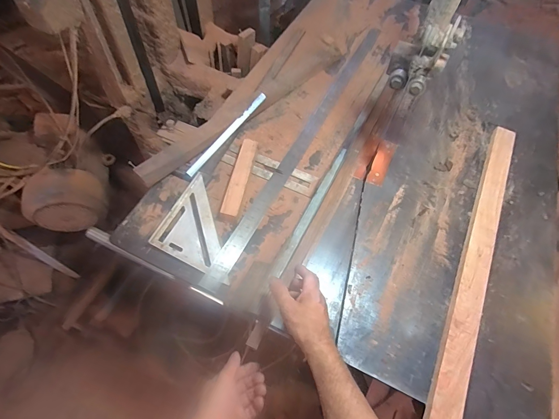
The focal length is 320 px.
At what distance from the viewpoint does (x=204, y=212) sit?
27.02 inches

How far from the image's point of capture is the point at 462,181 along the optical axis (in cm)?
77.9

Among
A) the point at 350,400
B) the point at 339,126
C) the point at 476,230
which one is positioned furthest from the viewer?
the point at 339,126

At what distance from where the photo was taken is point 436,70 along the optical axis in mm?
605

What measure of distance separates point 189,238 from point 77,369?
108.2 centimetres

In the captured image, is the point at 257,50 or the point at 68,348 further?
the point at 68,348

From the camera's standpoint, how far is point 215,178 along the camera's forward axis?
0.755 m

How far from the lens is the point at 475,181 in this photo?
772 millimetres

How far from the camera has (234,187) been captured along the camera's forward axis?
2.343ft

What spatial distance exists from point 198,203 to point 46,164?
0.751m

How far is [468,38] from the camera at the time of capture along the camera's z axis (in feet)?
3.529

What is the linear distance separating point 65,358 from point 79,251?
44.7 centimetres

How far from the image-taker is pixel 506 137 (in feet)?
2.655

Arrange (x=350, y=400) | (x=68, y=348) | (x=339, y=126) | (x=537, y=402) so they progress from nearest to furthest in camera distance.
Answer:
(x=350, y=400)
(x=537, y=402)
(x=339, y=126)
(x=68, y=348)

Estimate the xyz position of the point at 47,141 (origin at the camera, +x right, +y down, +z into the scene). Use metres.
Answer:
(-0.804, -0.235, 1.113)

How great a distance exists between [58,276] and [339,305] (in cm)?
134.9

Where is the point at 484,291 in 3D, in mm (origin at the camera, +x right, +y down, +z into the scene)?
(393, 157, 615)

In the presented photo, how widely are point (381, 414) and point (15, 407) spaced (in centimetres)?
139.4

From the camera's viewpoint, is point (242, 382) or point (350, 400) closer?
point (350, 400)

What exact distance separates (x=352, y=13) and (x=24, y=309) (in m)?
1.739

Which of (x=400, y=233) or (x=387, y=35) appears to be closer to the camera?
(x=400, y=233)

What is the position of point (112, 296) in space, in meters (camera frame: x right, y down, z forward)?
(-0.663, 0.344, 1.274)

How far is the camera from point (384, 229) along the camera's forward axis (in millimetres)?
706
